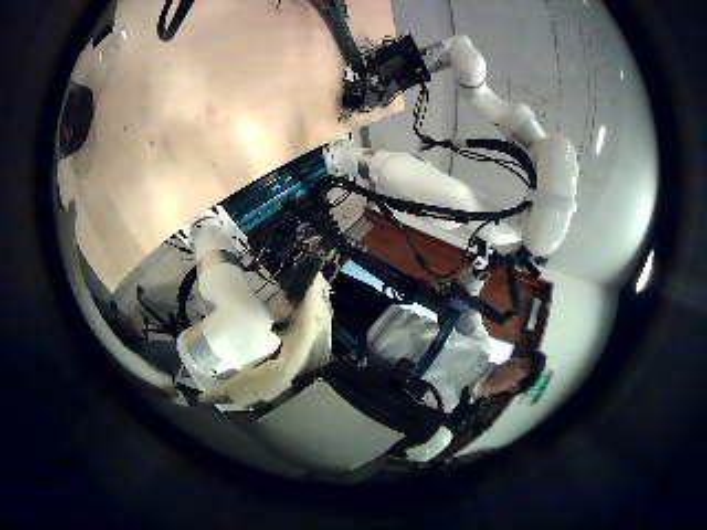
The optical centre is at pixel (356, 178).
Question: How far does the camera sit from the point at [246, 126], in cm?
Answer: 30.2 cm

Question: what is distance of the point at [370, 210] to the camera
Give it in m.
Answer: 1.896 m

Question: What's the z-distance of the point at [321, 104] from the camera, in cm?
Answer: 42.1 cm

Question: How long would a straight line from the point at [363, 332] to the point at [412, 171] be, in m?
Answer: 0.638 m

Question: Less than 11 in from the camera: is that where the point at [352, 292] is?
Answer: no

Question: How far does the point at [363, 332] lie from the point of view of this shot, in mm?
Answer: 497 mm

